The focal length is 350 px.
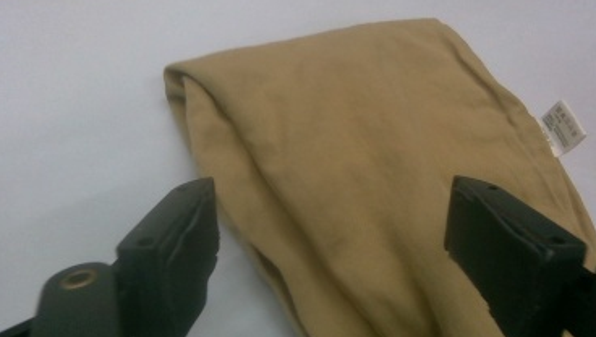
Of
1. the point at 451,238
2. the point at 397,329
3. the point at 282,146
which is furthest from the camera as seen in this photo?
the point at 282,146

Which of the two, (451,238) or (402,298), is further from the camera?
(402,298)

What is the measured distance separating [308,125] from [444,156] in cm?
7.2

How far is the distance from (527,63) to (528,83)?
0.023 meters

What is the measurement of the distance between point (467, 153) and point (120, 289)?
0.167 meters

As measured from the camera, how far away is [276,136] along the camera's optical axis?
147mm

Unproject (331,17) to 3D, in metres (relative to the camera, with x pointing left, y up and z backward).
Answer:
(-0.023, 0.104, -0.243)

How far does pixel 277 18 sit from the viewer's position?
229 millimetres

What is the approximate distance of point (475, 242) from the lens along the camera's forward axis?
8.5 centimetres

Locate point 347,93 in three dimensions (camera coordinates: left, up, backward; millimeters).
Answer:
(-23, 35, -167)

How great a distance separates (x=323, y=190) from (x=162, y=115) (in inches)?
3.51

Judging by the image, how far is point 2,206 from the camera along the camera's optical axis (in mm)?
134

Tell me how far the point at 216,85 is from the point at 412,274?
0.369ft

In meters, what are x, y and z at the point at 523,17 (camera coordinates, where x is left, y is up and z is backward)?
(-0.197, 0.132, -0.308)

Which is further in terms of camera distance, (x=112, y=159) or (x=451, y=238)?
(x=112, y=159)

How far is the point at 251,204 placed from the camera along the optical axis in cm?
14.1

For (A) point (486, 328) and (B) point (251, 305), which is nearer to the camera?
(A) point (486, 328)

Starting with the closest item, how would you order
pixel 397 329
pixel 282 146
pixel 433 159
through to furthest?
pixel 397 329 < pixel 282 146 < pixel 433 159

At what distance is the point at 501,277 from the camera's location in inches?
2.99

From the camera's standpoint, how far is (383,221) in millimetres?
137

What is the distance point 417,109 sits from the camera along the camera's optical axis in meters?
0.184

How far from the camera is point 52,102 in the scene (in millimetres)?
162

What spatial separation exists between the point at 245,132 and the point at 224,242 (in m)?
0.047
